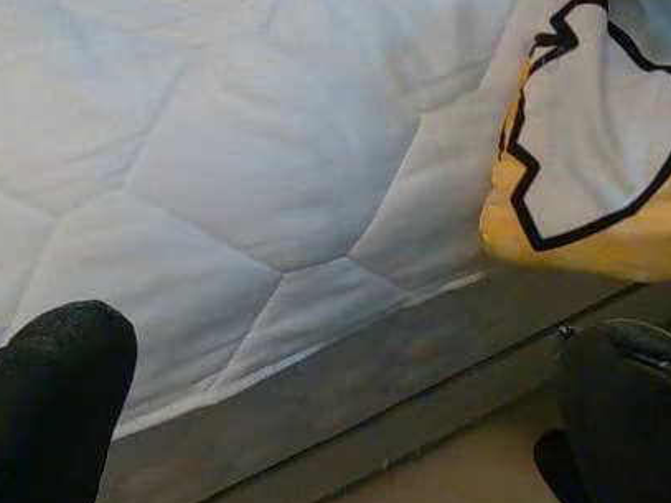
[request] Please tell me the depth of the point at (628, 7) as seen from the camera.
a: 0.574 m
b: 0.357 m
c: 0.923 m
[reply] b: 0.357 m
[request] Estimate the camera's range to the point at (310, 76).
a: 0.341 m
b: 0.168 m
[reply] a: 0.341 m
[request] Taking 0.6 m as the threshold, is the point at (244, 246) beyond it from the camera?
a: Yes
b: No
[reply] b: No
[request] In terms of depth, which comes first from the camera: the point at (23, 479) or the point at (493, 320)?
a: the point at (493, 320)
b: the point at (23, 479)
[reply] b: the point at (23, 479)
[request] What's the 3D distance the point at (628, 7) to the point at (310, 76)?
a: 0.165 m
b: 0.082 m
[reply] a: 0.165 m
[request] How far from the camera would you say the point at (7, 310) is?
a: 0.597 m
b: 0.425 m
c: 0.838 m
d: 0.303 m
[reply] d: 0.303 m
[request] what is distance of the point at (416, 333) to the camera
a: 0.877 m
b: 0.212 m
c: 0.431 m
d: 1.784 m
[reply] c: 0.431 m
